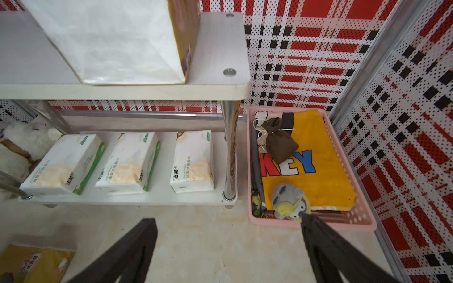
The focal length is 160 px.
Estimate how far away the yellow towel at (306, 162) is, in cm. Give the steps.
Real size ≈ 21.0 cm
Opposite edges: (261, 170), (338, 158)
Size in the image = √((338 − 261)² + (170 − 158)²) = 78 px
Distance from the camera = focal length × real size ÷ size in the image = 160 × 21.0 ÷ 78 = 43.1 cm
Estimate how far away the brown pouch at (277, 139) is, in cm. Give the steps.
Real size ≈ 10.8 cm
Opposite edges: (265, 121), (288, 157)
Size in the image = √((288 − 265)² + (157 − 121)²) = 43 px
Distance from the camera = focal length × real size ÷ size in the image = 160 × 10.8 ÷ 43 = 40.2 cm
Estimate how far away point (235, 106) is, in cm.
17.6
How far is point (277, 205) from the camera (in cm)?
32.4
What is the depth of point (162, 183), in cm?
38.6
